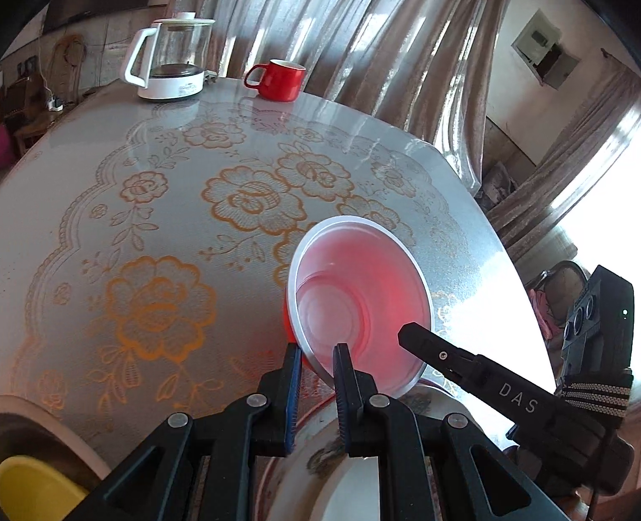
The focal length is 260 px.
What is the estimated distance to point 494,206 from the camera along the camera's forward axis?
6.625 feet

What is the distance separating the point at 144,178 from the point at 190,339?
19.2 cm

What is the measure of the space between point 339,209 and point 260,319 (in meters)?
0.17

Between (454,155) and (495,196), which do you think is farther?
(495,196)

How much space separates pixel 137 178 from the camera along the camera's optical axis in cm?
22.2

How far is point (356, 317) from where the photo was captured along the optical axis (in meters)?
0.19

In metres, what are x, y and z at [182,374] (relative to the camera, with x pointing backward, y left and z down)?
(-0.141, 0.093, 0.074)

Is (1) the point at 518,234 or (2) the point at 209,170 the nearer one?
(2) the point at 209,170

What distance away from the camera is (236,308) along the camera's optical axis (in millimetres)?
186

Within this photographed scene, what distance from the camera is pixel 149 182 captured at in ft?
0.74

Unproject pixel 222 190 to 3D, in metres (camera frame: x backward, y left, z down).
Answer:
(-0.255, 0.104, -0.076)

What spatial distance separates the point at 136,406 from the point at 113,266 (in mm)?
113

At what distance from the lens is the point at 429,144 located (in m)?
0.72

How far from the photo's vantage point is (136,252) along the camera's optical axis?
6.97 inches

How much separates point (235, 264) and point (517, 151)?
9.727ft

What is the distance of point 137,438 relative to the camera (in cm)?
10.1

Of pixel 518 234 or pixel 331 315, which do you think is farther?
pixel 518 234

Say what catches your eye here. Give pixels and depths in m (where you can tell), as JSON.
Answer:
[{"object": "stacked flowered plates", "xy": [339, 485], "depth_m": 0.102}, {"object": "round table", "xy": [151, 200], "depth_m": 0.212}, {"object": "yellow bowl", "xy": [34, 485]}, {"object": "red plastic bowl", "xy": [359, 301], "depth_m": 0.191}, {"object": "wooden chair", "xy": [564, 280]}, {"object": "glass kettle", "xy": [171, 58]}]
